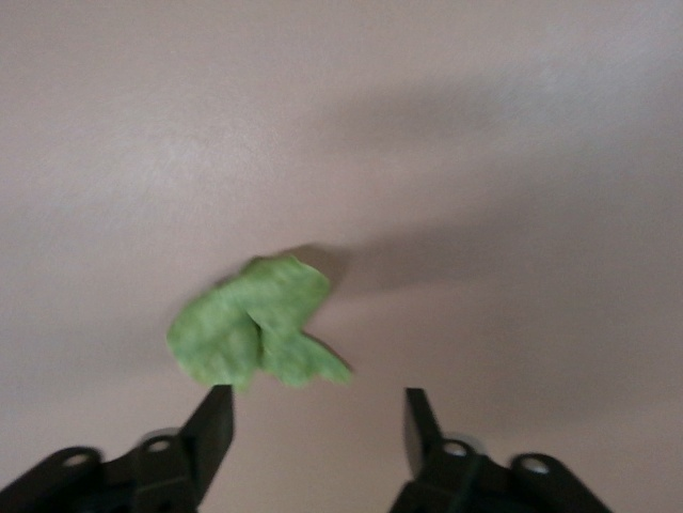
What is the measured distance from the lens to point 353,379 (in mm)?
297

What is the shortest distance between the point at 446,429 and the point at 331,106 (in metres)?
0.244

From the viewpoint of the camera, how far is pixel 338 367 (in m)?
0.284

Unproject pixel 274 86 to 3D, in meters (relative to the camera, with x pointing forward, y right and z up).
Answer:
(0.245, -0.042, 0.104)

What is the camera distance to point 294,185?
260 mm

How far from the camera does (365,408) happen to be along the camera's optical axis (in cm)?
30.4

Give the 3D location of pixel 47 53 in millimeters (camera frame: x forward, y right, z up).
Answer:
(234, -170, 118)

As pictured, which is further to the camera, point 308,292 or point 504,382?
point 504,382

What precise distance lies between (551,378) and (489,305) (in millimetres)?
80

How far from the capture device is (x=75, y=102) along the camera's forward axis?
241mm

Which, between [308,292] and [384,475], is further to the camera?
[384,475]

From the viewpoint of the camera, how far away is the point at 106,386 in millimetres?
289

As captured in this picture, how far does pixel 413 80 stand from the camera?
24.8cm

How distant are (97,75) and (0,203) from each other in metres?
0.102

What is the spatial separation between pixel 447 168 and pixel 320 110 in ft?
0.285

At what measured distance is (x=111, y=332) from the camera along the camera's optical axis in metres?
0.279

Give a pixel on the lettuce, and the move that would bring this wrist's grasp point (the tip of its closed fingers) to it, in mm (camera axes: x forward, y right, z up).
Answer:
[260, 326], offset (102, -44, 20)

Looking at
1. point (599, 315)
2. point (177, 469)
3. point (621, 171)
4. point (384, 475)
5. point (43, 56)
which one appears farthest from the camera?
point (384, 475)
